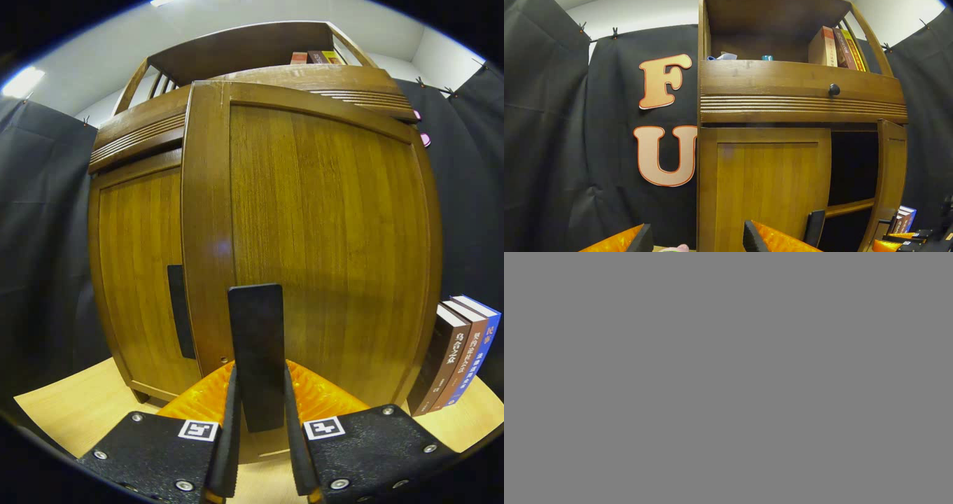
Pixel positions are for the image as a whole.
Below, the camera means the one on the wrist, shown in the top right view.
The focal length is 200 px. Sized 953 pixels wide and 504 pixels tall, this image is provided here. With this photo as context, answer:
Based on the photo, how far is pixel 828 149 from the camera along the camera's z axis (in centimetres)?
38.9

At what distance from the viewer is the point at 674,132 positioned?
89.7 centimetres

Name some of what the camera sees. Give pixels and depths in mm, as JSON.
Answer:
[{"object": "brown wooden shoe cabinet", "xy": [795, 103], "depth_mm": 383}, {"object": "knob", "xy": [833, 91], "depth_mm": 376}]

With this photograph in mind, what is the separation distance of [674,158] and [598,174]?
396 mm

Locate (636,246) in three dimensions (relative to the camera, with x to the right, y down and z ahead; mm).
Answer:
(-57, 91, 97)

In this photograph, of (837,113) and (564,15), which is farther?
(564,15)

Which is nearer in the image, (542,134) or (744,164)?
(744,164)

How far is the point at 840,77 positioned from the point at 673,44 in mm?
913

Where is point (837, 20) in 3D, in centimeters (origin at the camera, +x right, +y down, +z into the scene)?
(52.1, -53.9, 66.9)

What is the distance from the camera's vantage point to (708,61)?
40.2 centimetres

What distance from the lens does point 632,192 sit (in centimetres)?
86.4

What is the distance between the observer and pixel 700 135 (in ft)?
1.23

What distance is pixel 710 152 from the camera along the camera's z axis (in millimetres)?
371

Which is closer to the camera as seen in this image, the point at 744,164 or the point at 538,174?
the point at 744,164

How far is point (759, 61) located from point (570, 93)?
0.85 m

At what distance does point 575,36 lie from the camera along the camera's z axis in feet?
2.39

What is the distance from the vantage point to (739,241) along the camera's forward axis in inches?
13.88

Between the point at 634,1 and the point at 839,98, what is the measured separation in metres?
2.77
